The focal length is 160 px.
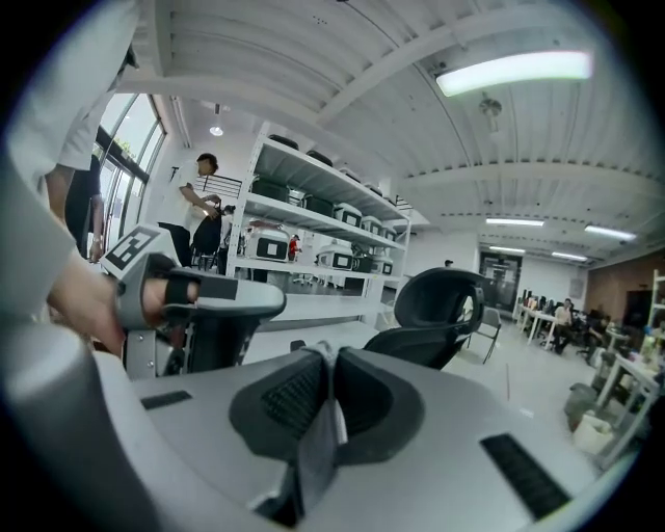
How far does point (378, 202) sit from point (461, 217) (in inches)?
135.71

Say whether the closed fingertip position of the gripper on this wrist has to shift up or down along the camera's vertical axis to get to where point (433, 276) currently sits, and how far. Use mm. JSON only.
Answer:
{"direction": "up", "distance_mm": 31}

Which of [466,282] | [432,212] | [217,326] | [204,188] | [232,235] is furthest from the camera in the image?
[204,188]

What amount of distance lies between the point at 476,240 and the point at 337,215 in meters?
4.932

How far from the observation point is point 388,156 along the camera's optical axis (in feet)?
7.257

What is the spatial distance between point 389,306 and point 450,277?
193.2 cm

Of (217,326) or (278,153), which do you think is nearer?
(217,326)

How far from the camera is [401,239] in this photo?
2157 millimetres

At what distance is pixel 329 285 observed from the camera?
206.35 inches

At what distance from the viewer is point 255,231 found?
3.724 ft

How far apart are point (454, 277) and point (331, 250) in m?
1.260

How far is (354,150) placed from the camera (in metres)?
1.975

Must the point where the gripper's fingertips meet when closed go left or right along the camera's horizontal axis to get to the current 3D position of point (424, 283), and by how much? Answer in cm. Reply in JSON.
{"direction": "right", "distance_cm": 21.4}

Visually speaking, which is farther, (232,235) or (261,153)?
(261,153)

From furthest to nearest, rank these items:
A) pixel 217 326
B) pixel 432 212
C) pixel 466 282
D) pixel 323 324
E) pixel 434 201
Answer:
1. pixel 432 212
2. pixel 434 201
3. pixel 323 324
4. pixel 466 282
5. pixel 217 326

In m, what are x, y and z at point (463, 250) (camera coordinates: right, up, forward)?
(4.045, 0.513, 4.093)

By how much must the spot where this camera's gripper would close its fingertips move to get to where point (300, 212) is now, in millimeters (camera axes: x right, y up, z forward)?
(-246, 464, 1021)

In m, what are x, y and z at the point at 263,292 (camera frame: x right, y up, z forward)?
(-0.068, -0.024, 0.142)

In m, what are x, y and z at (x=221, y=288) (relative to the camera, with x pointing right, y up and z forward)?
(-0.100, -0.019, 0.121)

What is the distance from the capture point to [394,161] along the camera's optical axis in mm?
2308

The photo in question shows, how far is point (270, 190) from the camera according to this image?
3.568 feet

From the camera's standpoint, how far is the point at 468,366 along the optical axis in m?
1.607

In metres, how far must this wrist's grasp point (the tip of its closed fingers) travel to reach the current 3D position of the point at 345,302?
1.864

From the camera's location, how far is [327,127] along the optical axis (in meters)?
1.629

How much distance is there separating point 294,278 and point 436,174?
180.92 inches

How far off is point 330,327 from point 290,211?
5.635 feet

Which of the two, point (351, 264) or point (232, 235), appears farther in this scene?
point (351, 264)
